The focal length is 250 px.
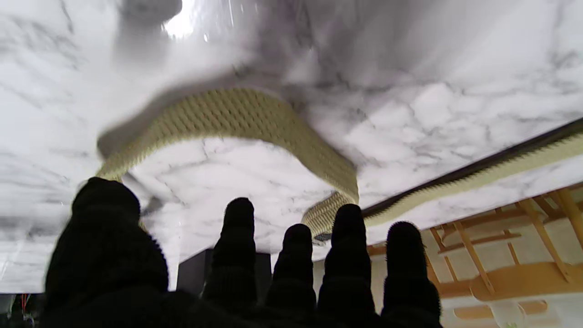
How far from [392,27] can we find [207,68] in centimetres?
9.3

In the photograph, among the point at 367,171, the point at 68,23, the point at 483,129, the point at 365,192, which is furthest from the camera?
the point at 365,192

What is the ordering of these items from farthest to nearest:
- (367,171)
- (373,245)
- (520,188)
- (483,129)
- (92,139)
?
(373,245) → (520,188) → (367,171) → (483,129) → (92,139)

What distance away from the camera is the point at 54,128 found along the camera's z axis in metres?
0.155

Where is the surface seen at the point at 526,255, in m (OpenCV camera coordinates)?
(0.465, 0.158, 0.474)

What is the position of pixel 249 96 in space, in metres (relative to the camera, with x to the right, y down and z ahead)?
(-0.021, -0.045, 0.145)

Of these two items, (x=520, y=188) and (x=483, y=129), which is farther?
(x=520, y=188)

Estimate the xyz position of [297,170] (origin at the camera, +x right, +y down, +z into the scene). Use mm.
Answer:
(11, -4, 230)

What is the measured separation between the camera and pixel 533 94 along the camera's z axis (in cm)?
16.7

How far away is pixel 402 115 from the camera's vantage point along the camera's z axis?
0.174 m

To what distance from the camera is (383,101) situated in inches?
6.34

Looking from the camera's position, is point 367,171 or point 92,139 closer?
point 92,139

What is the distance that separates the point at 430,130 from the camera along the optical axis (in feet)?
0.633

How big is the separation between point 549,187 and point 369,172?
0.908 feet

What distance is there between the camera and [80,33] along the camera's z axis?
0.351 ft

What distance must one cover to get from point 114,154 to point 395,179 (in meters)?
0.256

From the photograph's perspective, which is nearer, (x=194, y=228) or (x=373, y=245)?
(x=194, y=228)

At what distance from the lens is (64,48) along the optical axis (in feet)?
0.367

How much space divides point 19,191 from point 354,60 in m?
0.298

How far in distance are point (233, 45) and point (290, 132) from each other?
5.9 centimetres

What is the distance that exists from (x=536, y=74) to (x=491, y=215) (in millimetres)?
504

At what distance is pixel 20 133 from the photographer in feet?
0.511

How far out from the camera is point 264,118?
0.484ft
